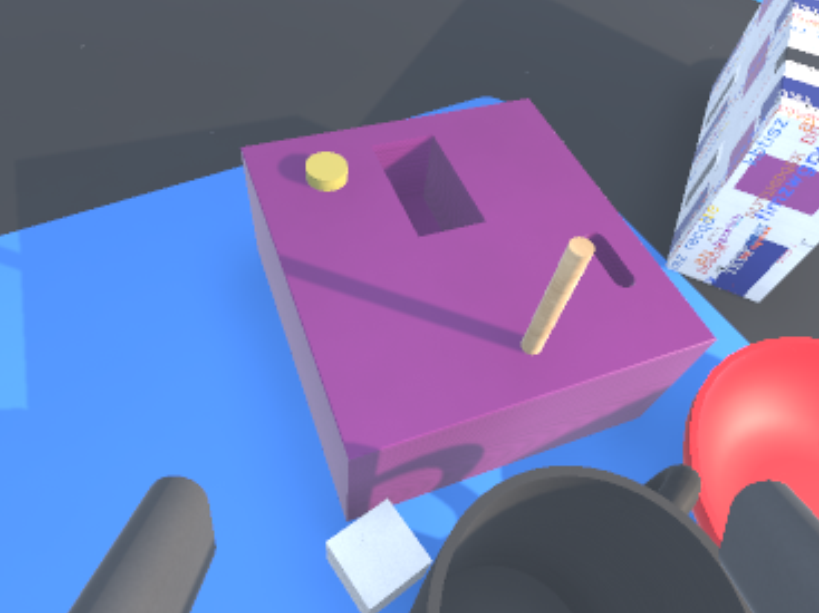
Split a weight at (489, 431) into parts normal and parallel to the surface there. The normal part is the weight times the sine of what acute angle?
0°
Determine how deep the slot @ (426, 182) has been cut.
4.0 centimetres
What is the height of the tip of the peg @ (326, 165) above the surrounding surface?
0.6 centimetres
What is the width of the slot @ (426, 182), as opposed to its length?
3.1 centimetres
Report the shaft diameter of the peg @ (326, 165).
1.8 centimetres
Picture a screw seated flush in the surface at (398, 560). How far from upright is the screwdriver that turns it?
0°
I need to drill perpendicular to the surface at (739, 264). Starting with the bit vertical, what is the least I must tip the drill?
90°
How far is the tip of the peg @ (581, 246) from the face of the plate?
5.5 centimetres
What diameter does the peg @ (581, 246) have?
0.8 centimetres
